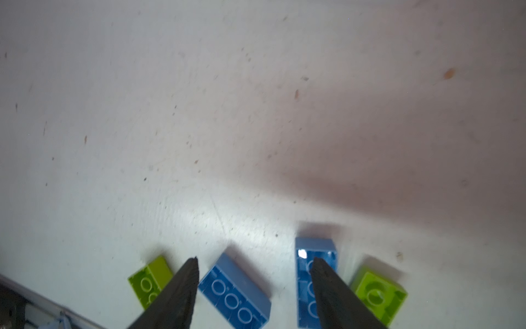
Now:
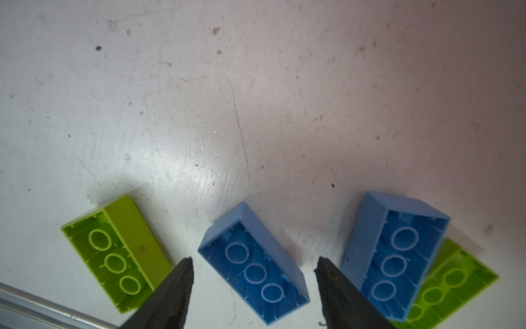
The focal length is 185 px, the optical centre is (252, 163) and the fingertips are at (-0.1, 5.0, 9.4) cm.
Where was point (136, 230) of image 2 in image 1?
[165, 278]
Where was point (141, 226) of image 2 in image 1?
[168, 275]
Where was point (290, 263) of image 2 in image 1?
[258, 294]
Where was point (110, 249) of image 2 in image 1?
[151, 290]
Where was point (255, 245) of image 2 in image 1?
[229, 281]
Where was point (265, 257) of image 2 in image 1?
[236, 289]
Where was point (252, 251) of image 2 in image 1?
[228, 285]
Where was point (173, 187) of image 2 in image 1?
[184, 248]
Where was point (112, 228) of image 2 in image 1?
[152, 276]
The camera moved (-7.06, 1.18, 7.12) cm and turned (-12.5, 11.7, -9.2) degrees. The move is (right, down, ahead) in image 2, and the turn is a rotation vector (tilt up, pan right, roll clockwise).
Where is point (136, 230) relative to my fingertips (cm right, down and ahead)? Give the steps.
Same point in image 1: (165, 278)
Lens distortion: small
Without the rotation = (165, 278) rotated by (12.5, -11.7, 9.2) degrees = (110, 221)
Disparity in x = 110 − 136 = -26 px
Pixels from centre = 110 − 252 = -142 px
Depth = (focal length × move right − pixels from centre × move ahead) / disparity = (185 × (-7.06) − (-142) × 7.12) / (-26) = (-1306.1 − (-1011.04)) / (-26) = -295.06 / (-26) = 11.3 cm
Right of the camera ≈ -7.1 cm
Down from the camera ≈ 3.9 cm
Offset = (right, down, depth) − fingertips = (-7.1, 3.9, 11.3) − (-0.1, 5.0, 9.4) = (-7.0, -1.1, 1.9) cm
Between the fingers? no
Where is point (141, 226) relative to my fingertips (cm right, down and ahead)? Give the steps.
Same point in image 1: (168, 275)
Lens distortion: small
Without the rotation = (168, 275) rotated by (12.5, -11.7, 9.2) degrees = (114, 218)
Disparity in x = 114 − 141 = -27 px
Pixels from centre = 114 − 252 = -138 px
Depth = (focal length × move right − pixels from centre × move ahead) / disparity = (185 × (-7.06) − (-138) × 7.12) / (-27) = (-1306.1 − (-982.56)) / (-27) = -323.54 / (-27) = 12.0 cm
Right of the camera ≈ -7.2 cm
Down from the camera ≈ 3.9 cm
Offset = (right, down, depth) − fingertips = (-7.2, 3.9, 12.0) − (-0.1, 5.0, 9.4) = (-7.1, -1.1, 2.6) cm
Between the fingers? no
